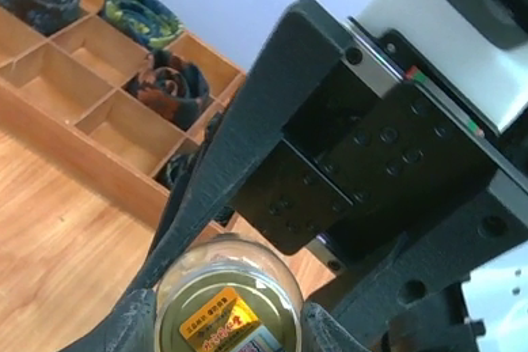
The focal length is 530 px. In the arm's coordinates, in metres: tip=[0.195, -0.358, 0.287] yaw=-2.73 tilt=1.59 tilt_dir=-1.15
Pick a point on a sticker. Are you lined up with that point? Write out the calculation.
Sticker: pixel (238, 347)
Spot straight below the gripper: (229, 309)
Gap right in the image ≈ 0.002 m
Gap up in the image ≈ -0.013 m
Image right, in the arm's axes = (cos(yaw), sin(yaw)) = (cos(-2.73), sin(-2.73)) = (-0.916, -0.400)
Image up, in the arm's axes = (-sin(yaw), cos(yaw)) = (0.400, -0.916)
Move = gap right × image right + gap up × image up = 0.002 × (-0.916, -0.400) + (-0.013) × (0.400, -0.916) = (-0.007, 0.011) m
Target = tip + move = (0.195, -0.358) + (-0.007, 0.011) = (0.188, -0.347) m
Distance to move = √((-0.007)² + 0.011²) = 0.013 m
Lined up (within 0.02 m)? 0.013 < 0.02, so yes
